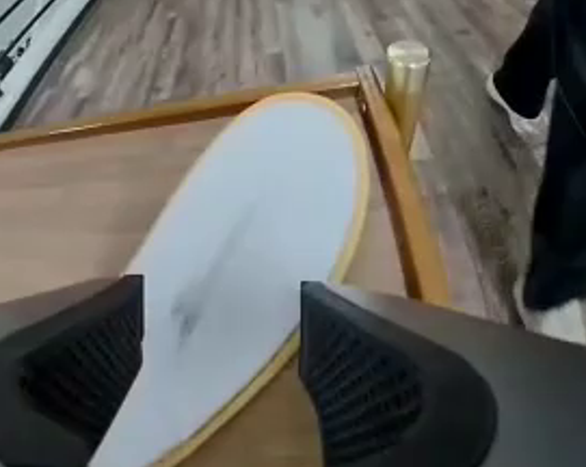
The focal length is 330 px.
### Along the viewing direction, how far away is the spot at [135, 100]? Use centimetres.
122 centimetres from the camera.

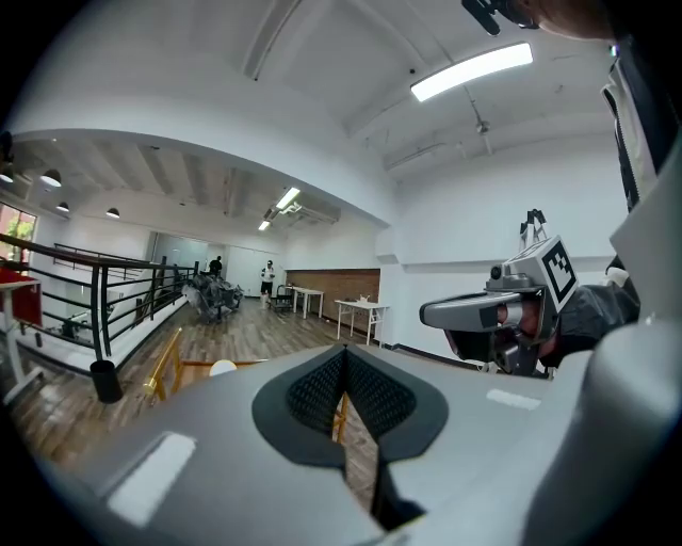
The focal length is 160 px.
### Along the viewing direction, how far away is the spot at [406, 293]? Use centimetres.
260 centimetres from the camera.

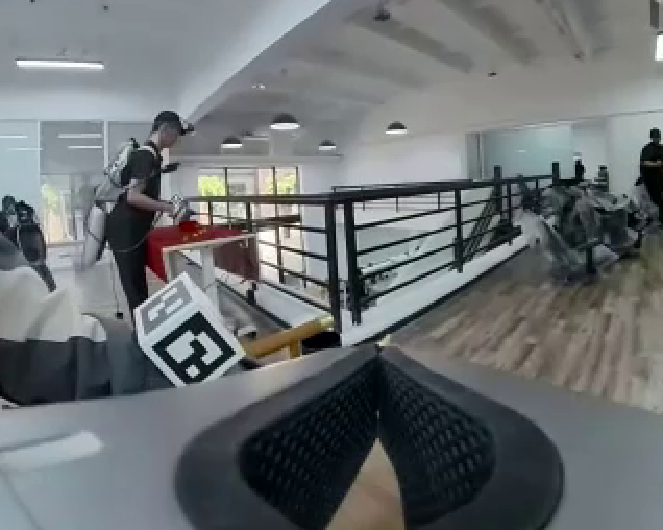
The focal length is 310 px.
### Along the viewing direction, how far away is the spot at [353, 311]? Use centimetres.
217 centimetres from the camera.

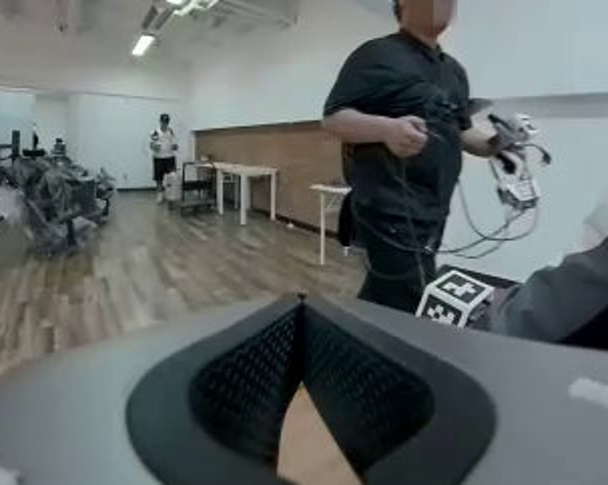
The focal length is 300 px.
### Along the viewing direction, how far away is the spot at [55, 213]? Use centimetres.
303 centimetres from the camera.

